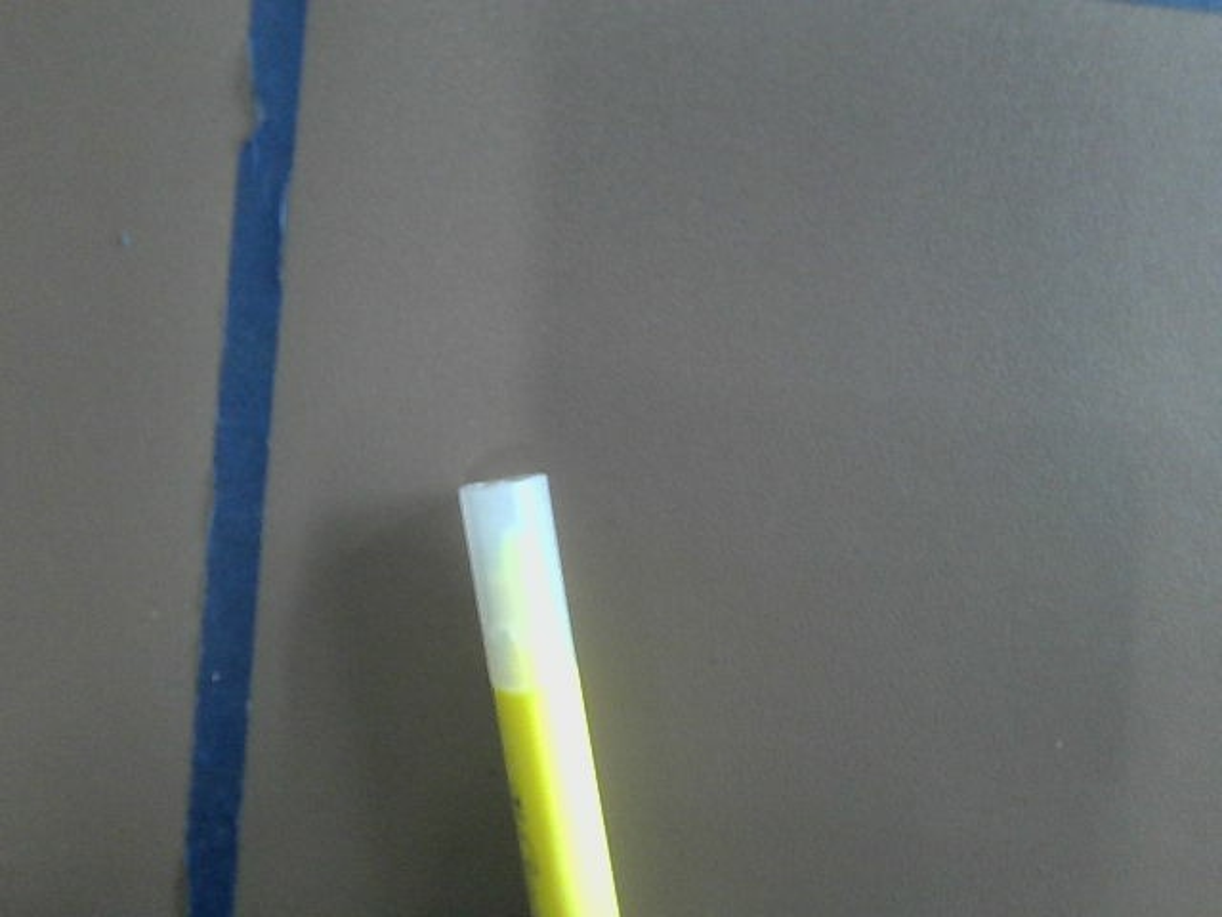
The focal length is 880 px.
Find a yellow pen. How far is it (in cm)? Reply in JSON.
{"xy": [506, 514], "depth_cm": 15.2}
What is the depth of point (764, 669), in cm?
16.4
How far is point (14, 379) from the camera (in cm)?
16.0
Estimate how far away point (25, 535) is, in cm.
16.1
